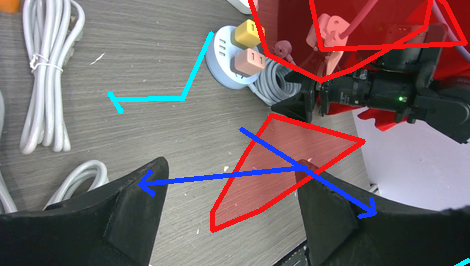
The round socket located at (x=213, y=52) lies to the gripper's left.
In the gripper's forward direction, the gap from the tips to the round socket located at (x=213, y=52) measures 27.1 cm.
